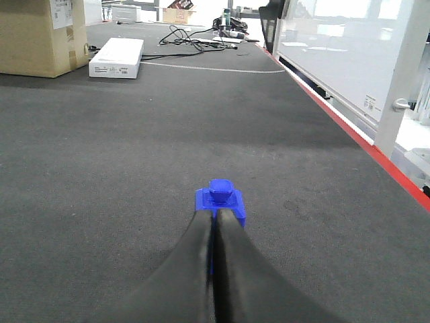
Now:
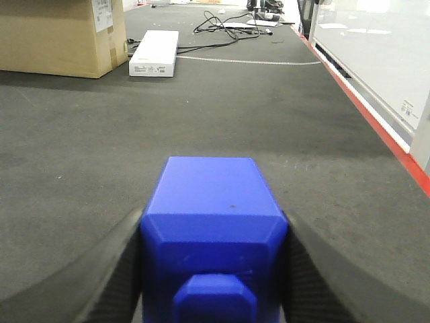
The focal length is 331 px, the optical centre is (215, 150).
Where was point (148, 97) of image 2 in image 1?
[108, 95]
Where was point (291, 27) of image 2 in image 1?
[255, 44]
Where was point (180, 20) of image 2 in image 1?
[146, 34]
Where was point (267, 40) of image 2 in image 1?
[232, 53]
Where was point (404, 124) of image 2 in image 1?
[367, 118]
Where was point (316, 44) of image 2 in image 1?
[280, 56]
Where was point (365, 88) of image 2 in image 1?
[328, 91]
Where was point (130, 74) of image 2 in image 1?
[90, 75]
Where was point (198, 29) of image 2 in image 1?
[164, 41]
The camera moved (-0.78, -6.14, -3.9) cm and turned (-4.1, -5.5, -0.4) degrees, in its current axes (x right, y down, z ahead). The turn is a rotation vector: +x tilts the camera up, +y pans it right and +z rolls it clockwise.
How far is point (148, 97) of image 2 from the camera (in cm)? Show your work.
In image 1: (108, 95)
Lens distortion: small
Corrected for the turn = (108, 95) rotated by (4.1, 5.5, 0.4) degrees = (141, 71)
Disparity in y = 71 - 97 = -26 px
Pixels from centre = 71 - 150 = -79 px
Depth = (focal length * move down - pixels from centre * move ahead) / disparity = (331 * (-6.14) - (-79) * (-3.9)) / (-26) = (-2032.34 - 308.1) / (-26) = -2340.44 / (-26) = 90.0 cm
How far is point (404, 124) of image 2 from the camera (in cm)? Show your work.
In image 1: (367, 118)
Lens distortion: small
Corrected for the turn = (367, 118) rotated by (4.1, 5.5, 0.4) degrees = (409, 93)
Disparity in y = 93 - 124 = -31 px
Pixels from centre = 93 - 150 = -57 px
Depth = (focal length * move down - pixels from centre * move ahead) / disparity = (331 * (-6.14) - (-57) * (-3.9)) / (-31) = (-2032.34 - 222.3) / (-31) = -2254.64 / (-31) = 72.7 cm
